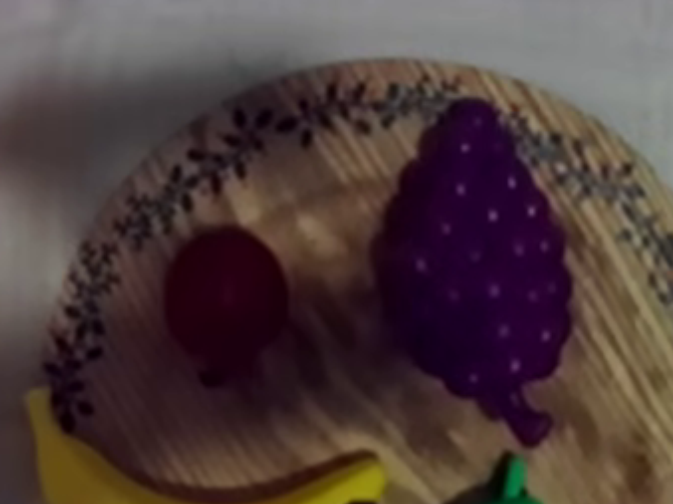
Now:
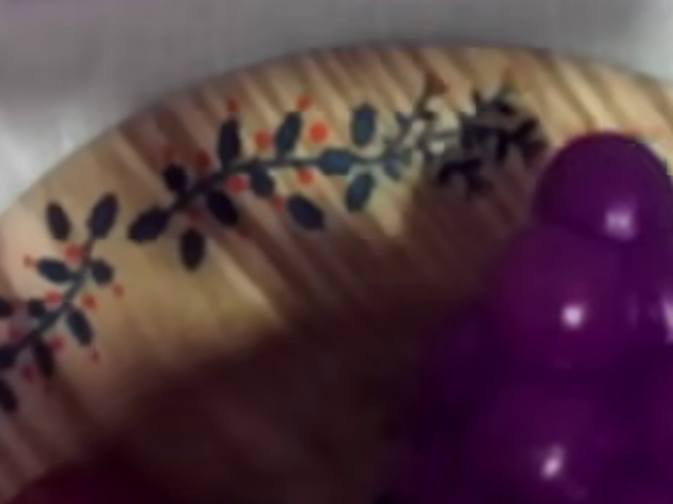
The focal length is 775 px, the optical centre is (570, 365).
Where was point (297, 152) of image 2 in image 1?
[362, 100]
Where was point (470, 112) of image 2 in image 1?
[440, 90]
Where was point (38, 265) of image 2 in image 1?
[224, 137]
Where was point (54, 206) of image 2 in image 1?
[239, 111]
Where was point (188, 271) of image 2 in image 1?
[302, 148]
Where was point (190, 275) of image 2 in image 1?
[303, 150]
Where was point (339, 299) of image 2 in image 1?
[372, 169]
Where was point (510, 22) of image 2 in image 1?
[458, 55]
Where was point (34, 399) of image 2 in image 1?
[204, 205]
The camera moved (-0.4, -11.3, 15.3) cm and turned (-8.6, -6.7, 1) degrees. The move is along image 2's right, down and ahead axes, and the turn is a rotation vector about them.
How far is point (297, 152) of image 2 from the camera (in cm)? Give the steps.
Match in image 1: (362, 100)
Lens distortion: too large to triangulate
Estimated depth ≈ 13.2 cm
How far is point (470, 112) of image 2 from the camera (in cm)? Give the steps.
Match in image 1: (440, 90)
Lens distortion: too large to triangulate
Estimated depth ≈ 13.6 cm
